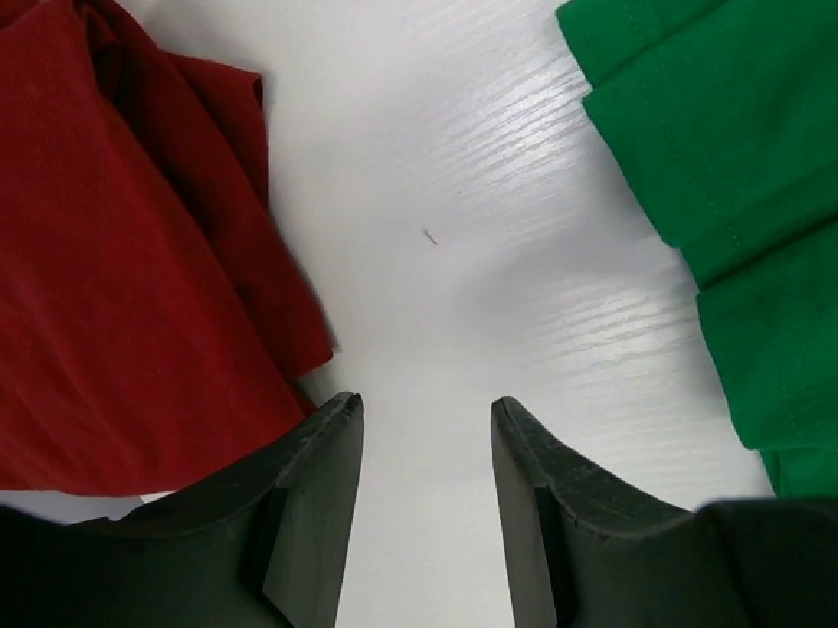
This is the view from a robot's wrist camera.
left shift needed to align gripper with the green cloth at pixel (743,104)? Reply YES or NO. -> NO
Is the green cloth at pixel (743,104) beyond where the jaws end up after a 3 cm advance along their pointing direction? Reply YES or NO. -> YES
